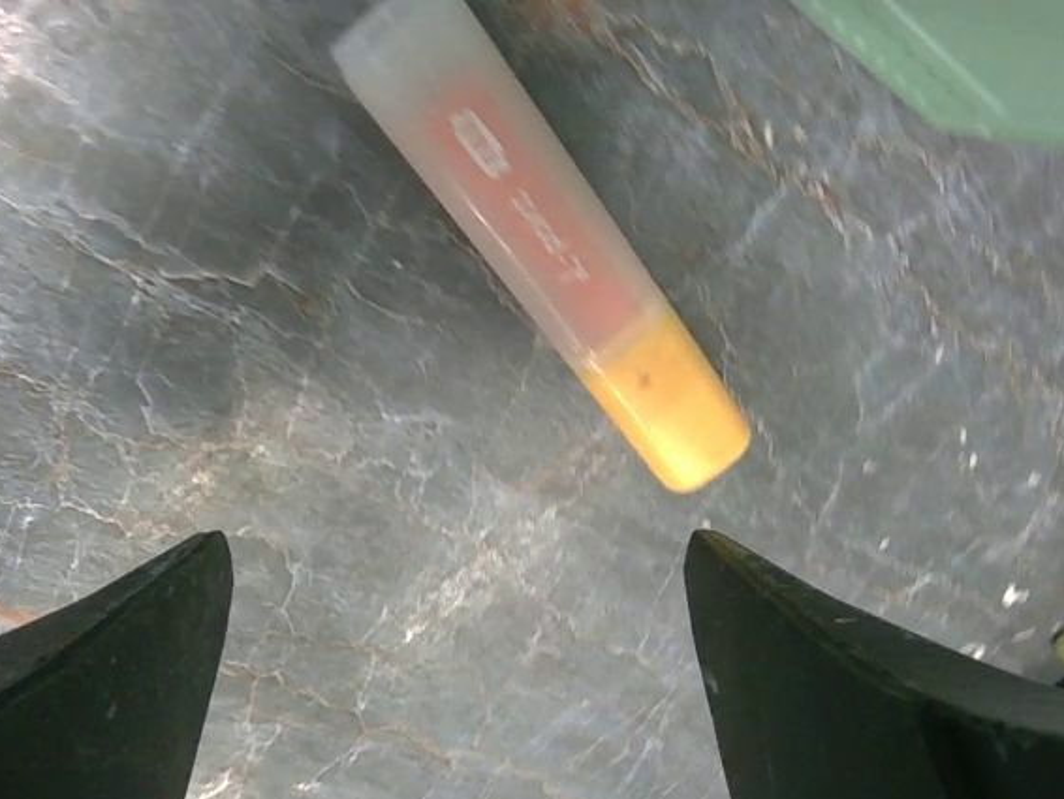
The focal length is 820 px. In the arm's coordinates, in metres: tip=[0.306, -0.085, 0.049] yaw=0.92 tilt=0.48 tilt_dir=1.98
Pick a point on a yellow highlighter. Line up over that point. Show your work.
Yellow highlighter: pixel (429, 76)
Where the gripper would land: (414, 458)
Error right in the picture ≈ 0.003 m
Error up in the picture ≈ 0.079 m
Picture right, in the arm's axes = (cos(yaw), sin(yaw)) = (cos(0.92), sin(0.92)) = (0.606, 0.796)
Picture up, in the arm's axes = (-sin(yaw), cos(yaw)) = (-0.796, 0.606)
Move = error right × picture right + error up × picture up = 0.003 × (0.606, 0.796) + 0.079 × (-0.796, 0.606) = (-0.061, 0.050) m
Target = tip + move = (0.306, -0.085) + (-0.061, 0.050) = (0.245, -0.035) m
Length of the move = √((-0.061)² + 0.050²) = 0.079 m
Lined up before the move (within 0.02 m)? 0.079 ≥ 0.02, so no
